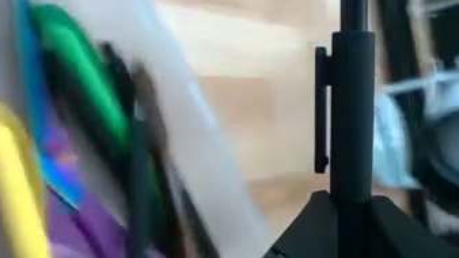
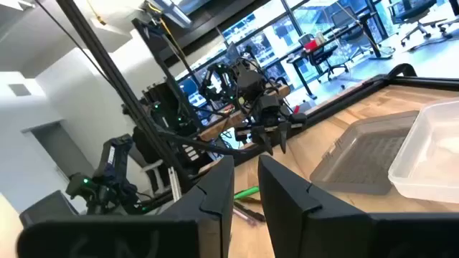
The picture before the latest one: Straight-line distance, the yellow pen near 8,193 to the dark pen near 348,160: 133 mm.
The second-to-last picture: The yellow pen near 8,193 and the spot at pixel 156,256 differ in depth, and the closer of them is the yellow pen near 8,193.
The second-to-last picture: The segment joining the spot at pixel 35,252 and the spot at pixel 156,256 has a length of 64 mm.
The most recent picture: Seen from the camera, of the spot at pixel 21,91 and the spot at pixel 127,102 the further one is the spot at pixel 21,91.
